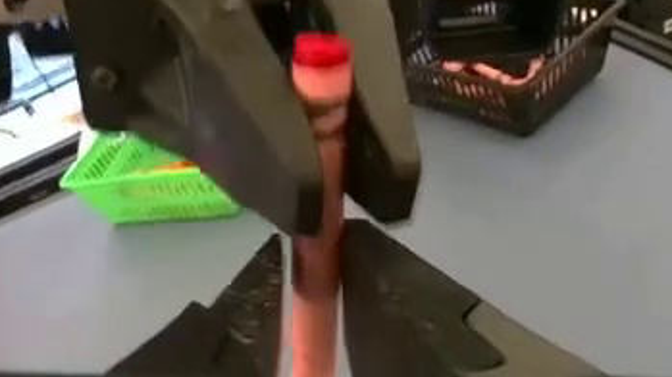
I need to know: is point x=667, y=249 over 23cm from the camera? yes
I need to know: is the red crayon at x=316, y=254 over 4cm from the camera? yes
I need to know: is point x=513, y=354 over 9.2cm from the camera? no
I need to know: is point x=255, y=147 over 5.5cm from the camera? yes
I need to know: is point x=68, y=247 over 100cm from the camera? no
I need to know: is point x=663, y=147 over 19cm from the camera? yes
